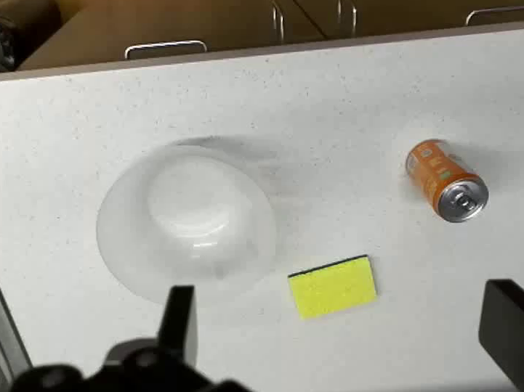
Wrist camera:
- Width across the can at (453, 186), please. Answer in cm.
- Maybe 5.0 centimeters.
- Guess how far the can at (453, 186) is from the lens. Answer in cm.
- Somewhere near 54.6 centimeters.
